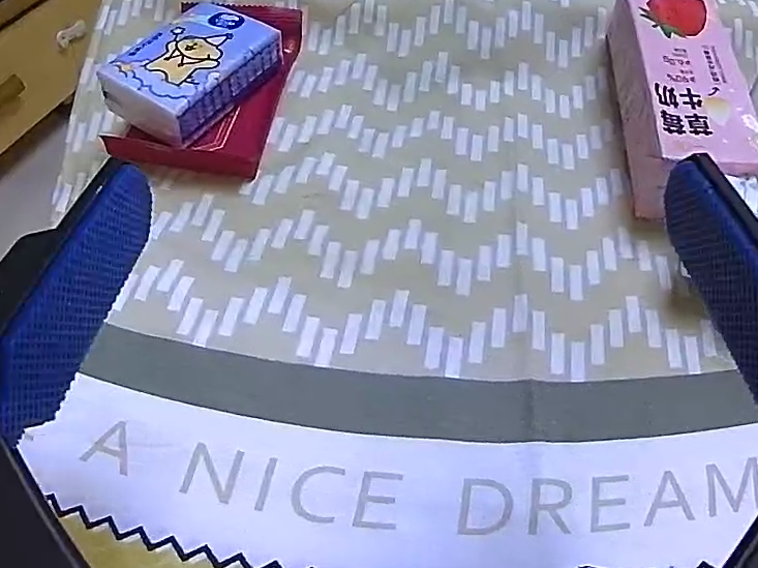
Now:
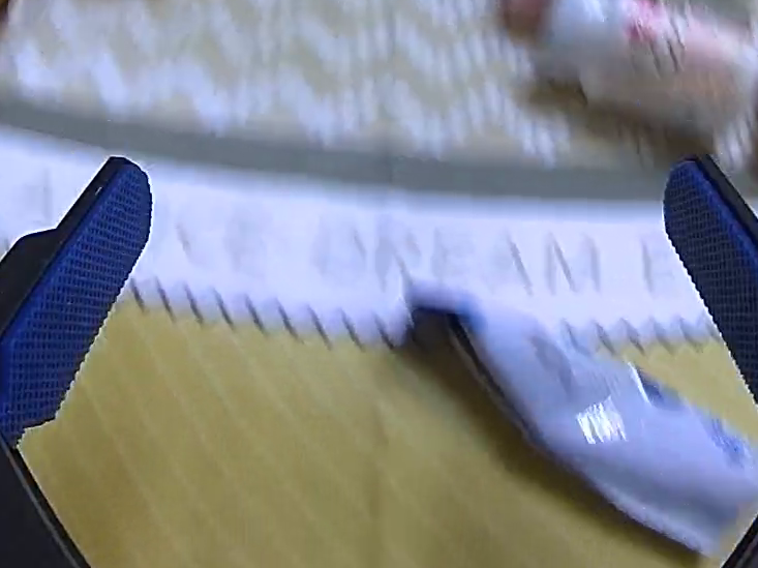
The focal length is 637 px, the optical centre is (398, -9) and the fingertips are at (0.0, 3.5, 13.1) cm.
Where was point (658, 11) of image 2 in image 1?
out of view
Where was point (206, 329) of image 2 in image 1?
out of view
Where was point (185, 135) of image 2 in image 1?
[283, 367]
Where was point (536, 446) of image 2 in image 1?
out of view
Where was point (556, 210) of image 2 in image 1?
[716, 435]
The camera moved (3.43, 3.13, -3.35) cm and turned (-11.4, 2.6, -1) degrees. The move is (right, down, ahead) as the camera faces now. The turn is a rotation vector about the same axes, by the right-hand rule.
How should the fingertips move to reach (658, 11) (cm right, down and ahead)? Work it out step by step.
Match in image 1: out of view, so can't triangulate
Depth by eye ≈ 22.7 cm
Right of the camera ≈ 9.8 cm
Down from the camera ≈ 0.8 cm
Offset = (right, down, depth) - fingertips = (9.8, 0.8, 22.7) - (0.0, 3.5, 13.1) = (9.8, -2.7, 9.6) cm
Between the fingers? no
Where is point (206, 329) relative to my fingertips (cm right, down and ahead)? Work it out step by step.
Match in image 1: out of view, so can't triangulate
Depth by eye ≈ 16.9 cm
Right of the camera ≈ -5.9 cm
Down from the camera ≈ 10.3 cm
Offset = (right, down, depth) - fingertips = (-5.9, 10.3, 16.9) - (0.0, 3.5, 13.1) = (-5.9, 6.8, 3.8) cm
Between the fingers? no
